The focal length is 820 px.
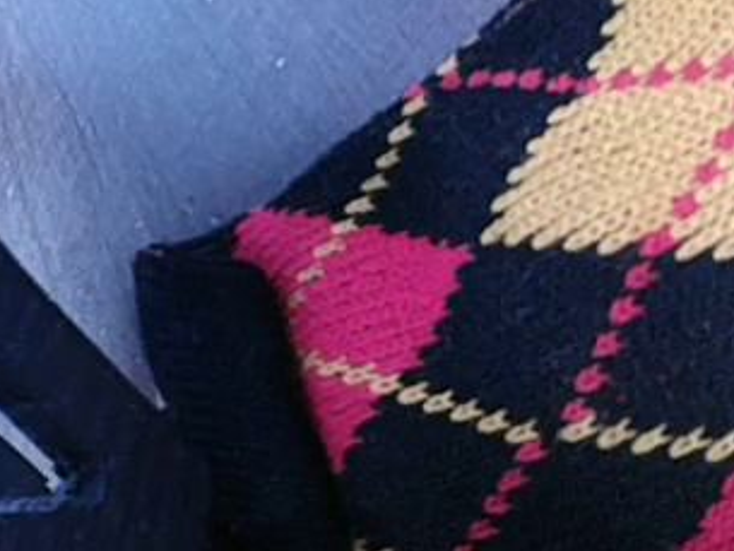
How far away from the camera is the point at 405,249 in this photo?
87 mm

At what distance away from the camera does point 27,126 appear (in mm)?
162

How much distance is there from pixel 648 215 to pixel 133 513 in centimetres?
5.8

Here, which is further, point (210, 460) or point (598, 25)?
point (210, 460)

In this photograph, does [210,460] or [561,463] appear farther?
[210,460]

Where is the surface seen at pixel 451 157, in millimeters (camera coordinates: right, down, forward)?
(9, -12, 84)

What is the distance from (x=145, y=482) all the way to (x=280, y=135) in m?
0.051

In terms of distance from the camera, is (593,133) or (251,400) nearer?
(593,133)

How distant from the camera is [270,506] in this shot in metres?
0.090

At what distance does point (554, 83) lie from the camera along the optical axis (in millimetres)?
76

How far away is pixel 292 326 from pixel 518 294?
0.030 meters

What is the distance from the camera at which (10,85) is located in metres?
0.170

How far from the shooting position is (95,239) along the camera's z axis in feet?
0.459

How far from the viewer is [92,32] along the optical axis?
0.482 ft

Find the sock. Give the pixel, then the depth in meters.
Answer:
[694, 270], 0.066 meters

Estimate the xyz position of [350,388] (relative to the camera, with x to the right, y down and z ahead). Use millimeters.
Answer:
(-2, 12, 90)

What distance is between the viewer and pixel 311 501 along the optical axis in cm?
9.0

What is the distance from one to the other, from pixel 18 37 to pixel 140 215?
0.242 ft
